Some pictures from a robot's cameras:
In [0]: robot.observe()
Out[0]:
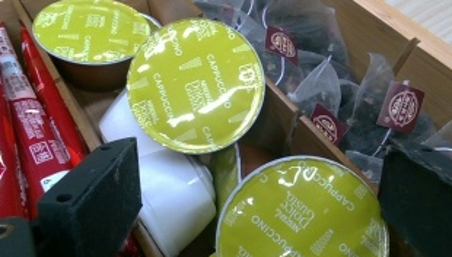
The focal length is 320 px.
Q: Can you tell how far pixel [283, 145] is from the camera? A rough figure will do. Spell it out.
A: one hundred thirty-seven millimetres
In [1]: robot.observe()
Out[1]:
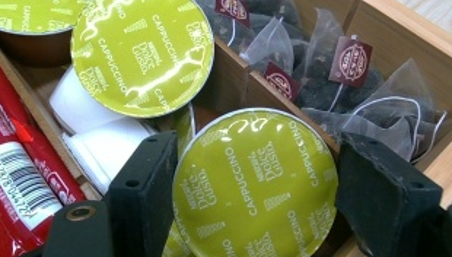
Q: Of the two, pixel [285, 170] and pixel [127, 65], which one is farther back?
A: pixel [127, 65]
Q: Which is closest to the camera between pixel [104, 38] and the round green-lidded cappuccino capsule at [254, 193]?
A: the round green-lidded cappuccino capsule at [254, 193]
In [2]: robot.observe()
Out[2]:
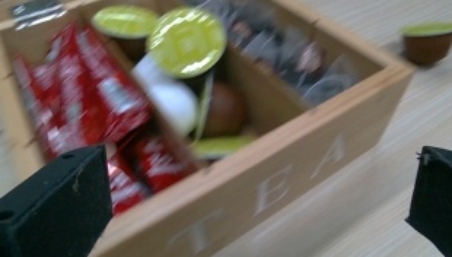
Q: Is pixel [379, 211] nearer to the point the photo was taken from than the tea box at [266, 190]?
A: nope
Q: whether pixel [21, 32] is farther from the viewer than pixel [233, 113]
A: yep
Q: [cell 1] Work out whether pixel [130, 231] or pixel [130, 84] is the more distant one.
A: pixel [130, 84]
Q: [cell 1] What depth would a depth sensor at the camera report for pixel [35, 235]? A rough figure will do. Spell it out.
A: ninety-four millimetres
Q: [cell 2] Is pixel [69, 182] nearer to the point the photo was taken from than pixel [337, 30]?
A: yep
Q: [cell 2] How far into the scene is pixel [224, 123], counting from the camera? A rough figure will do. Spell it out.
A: two hundred twenty-seven millimetres
